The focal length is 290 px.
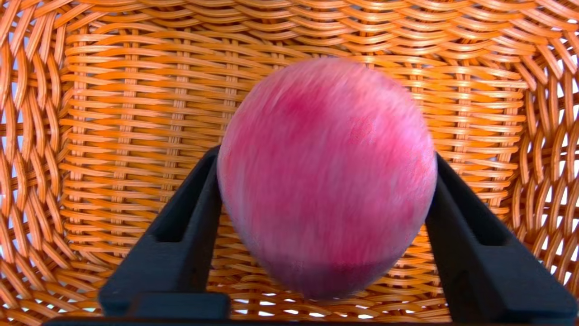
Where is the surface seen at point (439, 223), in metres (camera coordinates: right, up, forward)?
(0.047, -0.018, 0.092)

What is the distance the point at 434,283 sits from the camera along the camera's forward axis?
0.16 metres

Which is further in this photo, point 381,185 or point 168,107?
point 168,107

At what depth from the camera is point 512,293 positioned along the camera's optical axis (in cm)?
6.2

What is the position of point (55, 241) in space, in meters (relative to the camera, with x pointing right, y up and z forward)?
(-0.117, -0.038, 0.144)

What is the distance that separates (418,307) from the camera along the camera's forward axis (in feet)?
0.49

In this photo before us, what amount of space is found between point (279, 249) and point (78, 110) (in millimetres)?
130

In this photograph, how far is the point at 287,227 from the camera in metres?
0.08

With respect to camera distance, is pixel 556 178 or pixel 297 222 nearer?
pixel 297 222

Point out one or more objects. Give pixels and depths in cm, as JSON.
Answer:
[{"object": "pink-red peach", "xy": [325, 176], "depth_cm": 7.6}]

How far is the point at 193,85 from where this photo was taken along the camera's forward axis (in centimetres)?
14.3

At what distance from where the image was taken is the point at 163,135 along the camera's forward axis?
14.6 cm

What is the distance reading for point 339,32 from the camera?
0.432 feet

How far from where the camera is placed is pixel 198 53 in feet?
0.47

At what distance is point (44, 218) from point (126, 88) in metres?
0.07

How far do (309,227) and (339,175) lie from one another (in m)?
0.02

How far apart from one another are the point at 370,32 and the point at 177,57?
0.301 ft

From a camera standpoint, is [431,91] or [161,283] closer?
[161,283]
